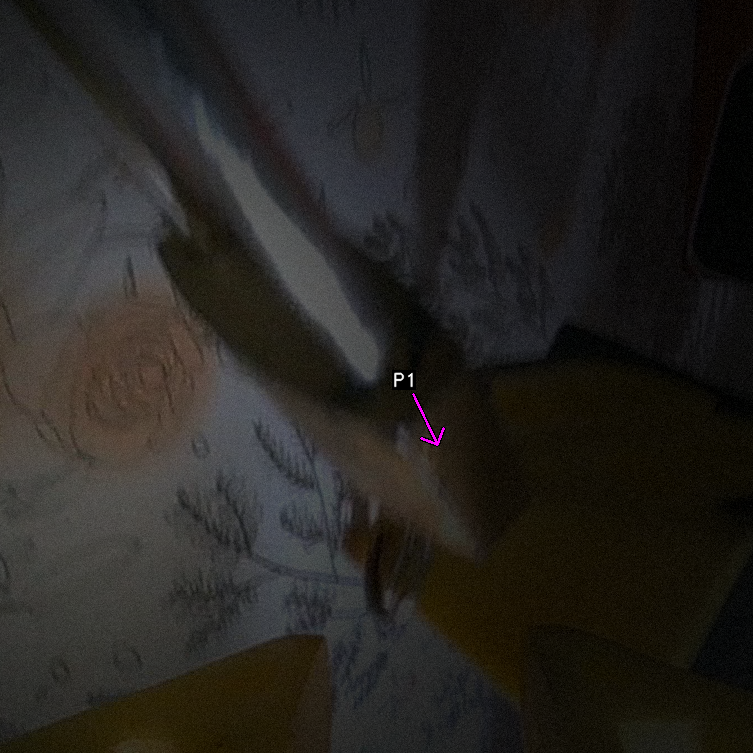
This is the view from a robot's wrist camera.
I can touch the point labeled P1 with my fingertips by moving 0.00 m to the right, 0.04 m up and 0.01 m back.
